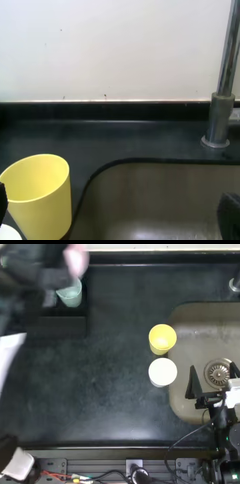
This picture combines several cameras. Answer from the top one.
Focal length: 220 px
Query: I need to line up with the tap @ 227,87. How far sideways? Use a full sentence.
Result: To line the gripper up with the tap @ 227,87, it needs to move 18.2 centimeters right.
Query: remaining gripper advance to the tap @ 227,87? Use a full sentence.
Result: The axial distance from the jaws to the tap @ 227,87 is 27.3 centimeters.
